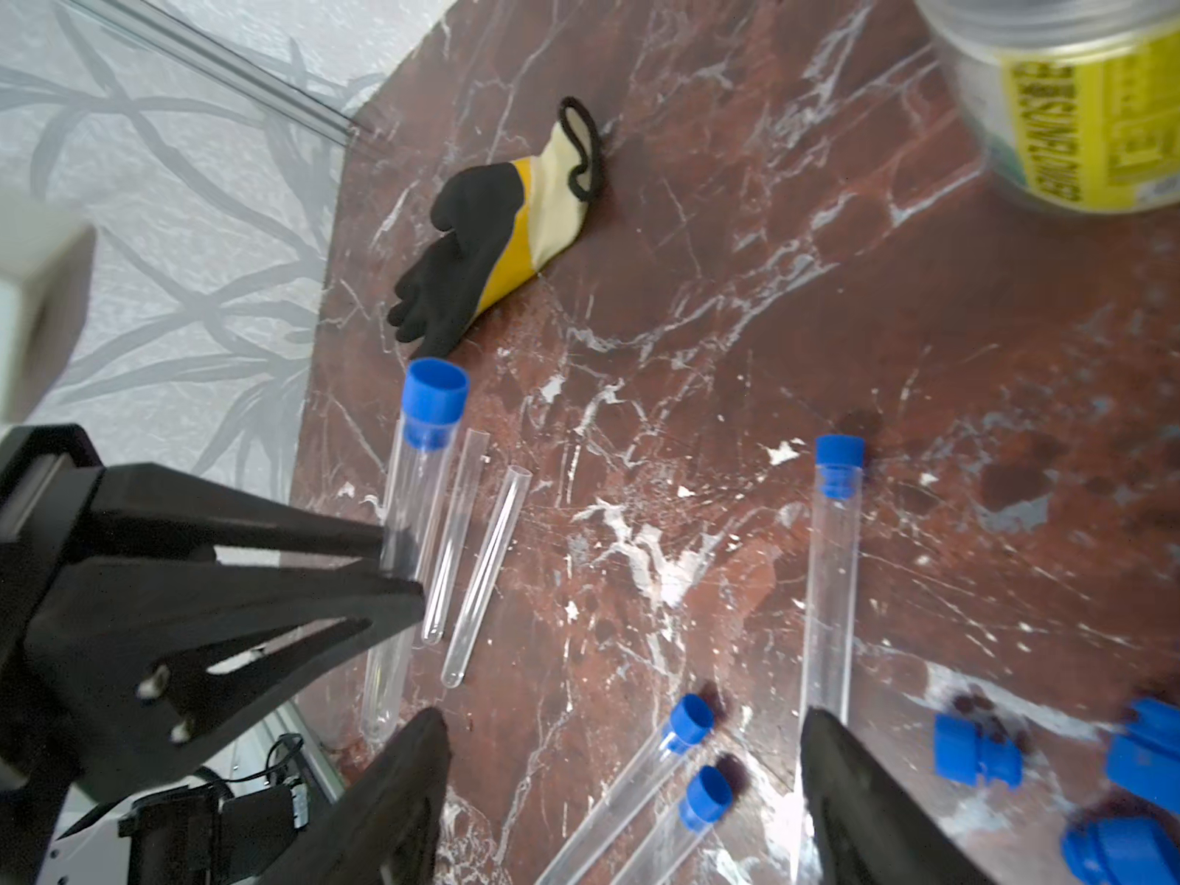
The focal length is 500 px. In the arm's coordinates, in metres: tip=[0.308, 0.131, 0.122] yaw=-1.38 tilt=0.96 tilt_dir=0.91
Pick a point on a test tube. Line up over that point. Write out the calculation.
Test tube: pixel (687, 726)
Going straight down, the gripper lands at: (840, 651)
Gap right in the picture ≈ -0.060 m
Gap up in the picture ≈ -0.033 m
Picture right, in the arm's axes = (cos(yaw), sin(yaw)) = (cos(-1.38), sin(-1.38)) = (0.190, -0.982)
Picture up, in the arm's axes = (-sin(yaw), cos(yaw)) = (0.982, 0.190)
Move = gap right · picture right + gap up · picture up = -0.060 · (0.190, -0.982) + (-0.033) · (0.982, 0.190) = (-0.044, 0.053) m
Goal = tip + move = (0.308, 0.131) + (-0.044, 0.053) = (0.264, 0.184) m
Distance to move = √((-0.044)² + 0.053²) = 0.069 m
Lined up before moving (within 0.02 m)? 0.069 ≥ 0.02, so no
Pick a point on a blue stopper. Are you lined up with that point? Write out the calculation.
Blue stopper: pixel (1154, 769)
Going straight down, the gripper lands at: (840, 651)
Gap right in the picture ≈ 0.073 m
Gap up in the picture ≈ -0.014 m
Picture right, in the arm's axes = (cos(yaw), sin(yaw)) = (cos(-1.38), sin(-1.38)) = (0.190, -0.982)
Picture up, in the arm's axes = (-sin(yaw), cos(yaw)) = (0.982, 0.190)
Move = gap right · picture right + gap up · picture up = 0.073 · (0.190, -0.982) + (-0.014) · (0.982, 0.190) = (0.000, -0.074) m
Goal = tip + move = (0.308, 0.131) + (0.000, -0.074) = (0.308, 0.057) m
Distance to move = √(0.000² + (-0.074)²) = 0.074 m
Lined up (within 0.02 m)? 0.074 ≥ 0.02, so no
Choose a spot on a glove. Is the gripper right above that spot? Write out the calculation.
Glove: pixel (510, 210)
Going straight down, the gripper lands at: (840, 651)
Gap right in the picture ≈ -0.195 m
Gap up in the picture ≈ 0.244 m
Picture right, in the arm's axes = (cos(yaw), sin(yaw)) = (cos(-1.38), sin(-1.38)) = (0.190, -0.982)
Picture up, in the arm's axes = (-sin(yaw), cos(yaw)) = (0.982, 0.190)
Move = gap right · picture right + gap up · picture up = -0.195 · (0.190, -0.982) + 0.244 · (0.982, 0.190) = (0.203, 0.238) m
Goal = tip + move = (0.308, 0.131) + (0.203, 0.238) = (0.511, 0.369) m
Distance to move = √(0.203² + 0.238²) = 0.313 m
Lined up (within 0.02 m)? 0.313 ≥ 0.02, so no
